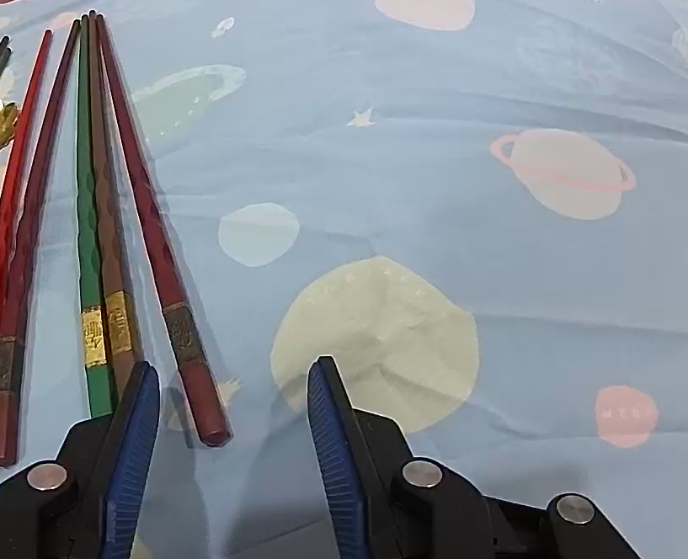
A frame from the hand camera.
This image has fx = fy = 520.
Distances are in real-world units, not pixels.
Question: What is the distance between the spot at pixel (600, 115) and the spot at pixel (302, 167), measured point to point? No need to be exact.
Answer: 0.12 m

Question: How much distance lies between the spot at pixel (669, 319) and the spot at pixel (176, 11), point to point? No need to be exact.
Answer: 0.25 m

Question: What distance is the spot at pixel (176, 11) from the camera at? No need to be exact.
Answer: 0.23 m

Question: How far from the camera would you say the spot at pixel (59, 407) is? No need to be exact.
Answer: 0.13 m

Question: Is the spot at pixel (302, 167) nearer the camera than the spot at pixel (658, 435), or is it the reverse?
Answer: the spot at pixel (658, 435)

